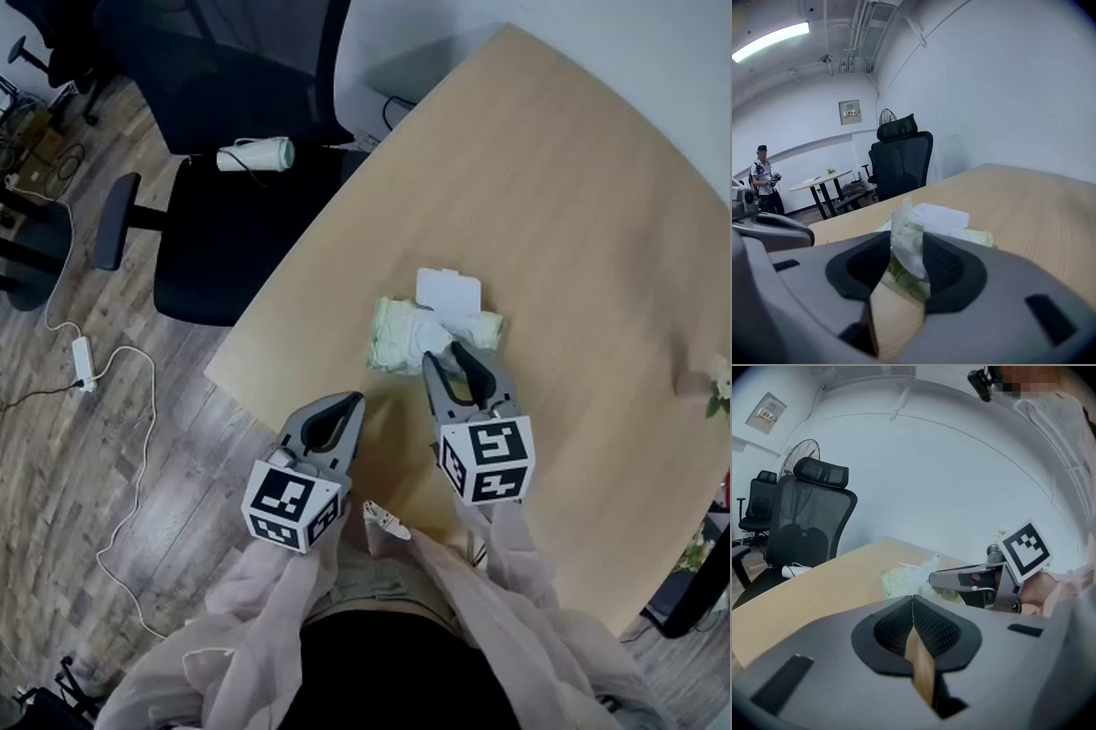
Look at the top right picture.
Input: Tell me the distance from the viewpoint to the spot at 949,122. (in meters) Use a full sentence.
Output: From the viewpoint of this photo, the spot at 949,122 is 0.849 m away.
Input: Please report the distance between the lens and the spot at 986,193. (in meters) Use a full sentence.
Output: Looking through the camera, the spot at 986,193 is about 0.297 m away.
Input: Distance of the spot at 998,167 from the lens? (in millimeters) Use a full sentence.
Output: The distance from the camera to the spot at 998,167 is 536 mm.
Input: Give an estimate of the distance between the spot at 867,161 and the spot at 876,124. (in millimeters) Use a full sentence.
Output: As the crow flies, the spot at 867,161 to the spot at 876,124 is 858 mm.
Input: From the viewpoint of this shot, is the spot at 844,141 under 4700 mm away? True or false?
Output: True
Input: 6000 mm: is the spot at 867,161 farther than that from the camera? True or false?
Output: False
